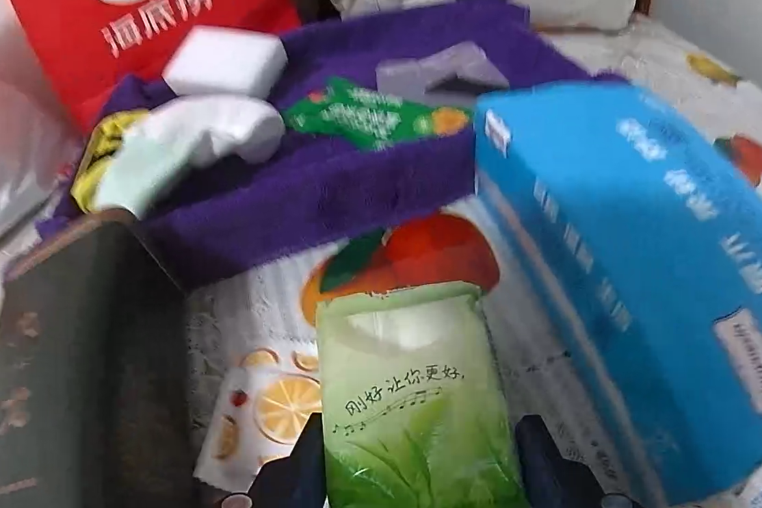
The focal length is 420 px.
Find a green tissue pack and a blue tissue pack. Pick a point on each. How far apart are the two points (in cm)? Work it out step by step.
Green tissue pack: at (423, 461), depth ≈ 9.9 cm
Blue tissue pack: at (707, 337), depth ≈ 8.8 cm
Offset in the image plane ≈ 7.7 cm
Depth offset = 9.9 − 8.8 = 1.1 cm
Distance = √(offset in the image plane² + depth offset²) = √(7.7² + 1.1²) = 7.8 cm
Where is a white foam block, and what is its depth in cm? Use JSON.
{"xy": [217, 59], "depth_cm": 22.7}
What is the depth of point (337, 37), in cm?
27.5
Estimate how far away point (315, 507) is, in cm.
9.3
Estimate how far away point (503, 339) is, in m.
0.157
